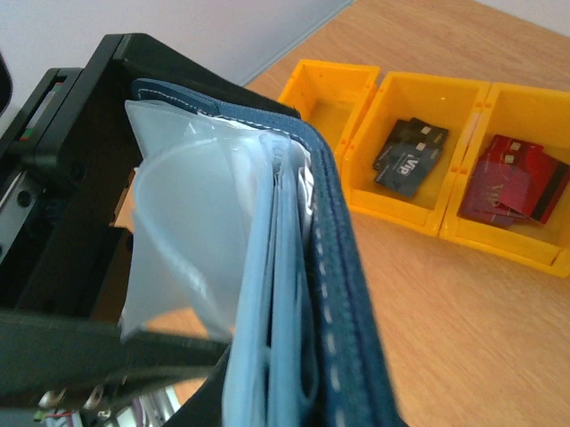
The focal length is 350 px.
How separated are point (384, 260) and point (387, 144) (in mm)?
162

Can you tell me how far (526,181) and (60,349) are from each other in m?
0.461

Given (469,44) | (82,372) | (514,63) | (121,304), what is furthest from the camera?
(469,44)

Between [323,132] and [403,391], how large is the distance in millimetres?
353

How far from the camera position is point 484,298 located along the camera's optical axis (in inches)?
14.48

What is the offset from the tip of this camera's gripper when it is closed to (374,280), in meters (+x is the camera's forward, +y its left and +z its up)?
(0.316, -0.107, -0.048)

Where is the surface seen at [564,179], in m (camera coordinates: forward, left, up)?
(0.389, -0.317, 0.036)

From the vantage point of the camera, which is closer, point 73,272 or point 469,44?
point 73,272

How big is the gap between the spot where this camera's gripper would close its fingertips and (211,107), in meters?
0.080

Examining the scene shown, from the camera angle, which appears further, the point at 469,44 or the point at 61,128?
the point at 469,44

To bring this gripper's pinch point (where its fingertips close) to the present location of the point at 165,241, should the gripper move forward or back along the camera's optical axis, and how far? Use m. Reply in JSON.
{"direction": "forward", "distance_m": 0.027}

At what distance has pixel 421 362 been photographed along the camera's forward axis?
1.180 feet

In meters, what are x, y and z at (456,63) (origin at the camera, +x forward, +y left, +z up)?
(0.511, -0.256, 0.217)

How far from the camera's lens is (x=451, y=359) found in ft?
1.157

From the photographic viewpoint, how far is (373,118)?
0.420 m

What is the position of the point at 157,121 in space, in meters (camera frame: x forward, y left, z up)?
(0.135, 0.049, 0.035)

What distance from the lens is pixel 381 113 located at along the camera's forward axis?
0.437 metres

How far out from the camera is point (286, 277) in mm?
67

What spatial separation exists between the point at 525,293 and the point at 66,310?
406mm

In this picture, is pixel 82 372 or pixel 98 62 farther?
pixel 98 62

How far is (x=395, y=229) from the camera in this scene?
43.1 cm

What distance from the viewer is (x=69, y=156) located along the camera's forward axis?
119 millimetres

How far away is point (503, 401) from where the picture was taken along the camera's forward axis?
0.326 m

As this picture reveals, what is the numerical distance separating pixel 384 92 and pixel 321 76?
0.111m

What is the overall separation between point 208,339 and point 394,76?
1.390 ft

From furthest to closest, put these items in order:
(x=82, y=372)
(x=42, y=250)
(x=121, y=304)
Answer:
1. (x=121, y=304)
2. (x=42, y=250)
3. (x=82, y=372)

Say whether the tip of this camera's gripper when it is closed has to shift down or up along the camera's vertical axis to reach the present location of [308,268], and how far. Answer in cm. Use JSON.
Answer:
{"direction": "up", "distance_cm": 2.2}
